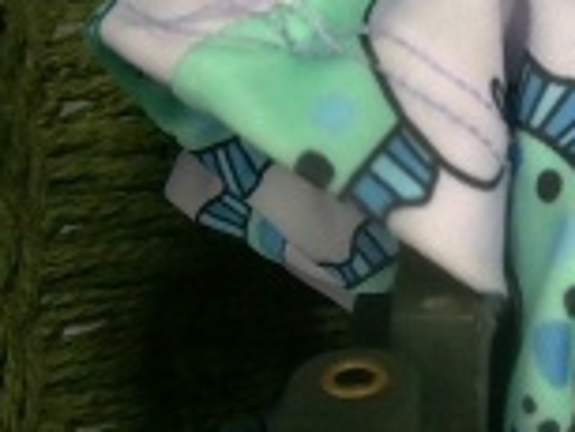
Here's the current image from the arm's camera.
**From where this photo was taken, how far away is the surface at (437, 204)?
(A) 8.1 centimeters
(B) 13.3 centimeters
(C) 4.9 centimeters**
A

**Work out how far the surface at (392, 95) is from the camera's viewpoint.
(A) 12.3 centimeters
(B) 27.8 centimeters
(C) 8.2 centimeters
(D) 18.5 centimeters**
C

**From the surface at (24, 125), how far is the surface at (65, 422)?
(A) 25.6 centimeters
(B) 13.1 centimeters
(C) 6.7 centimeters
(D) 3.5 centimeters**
C

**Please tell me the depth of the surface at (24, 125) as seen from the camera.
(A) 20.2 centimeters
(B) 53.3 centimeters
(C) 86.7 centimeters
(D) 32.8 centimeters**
A

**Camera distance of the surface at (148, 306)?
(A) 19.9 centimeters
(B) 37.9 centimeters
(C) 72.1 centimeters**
A

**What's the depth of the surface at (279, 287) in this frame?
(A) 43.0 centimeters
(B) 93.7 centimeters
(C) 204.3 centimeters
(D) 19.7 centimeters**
D

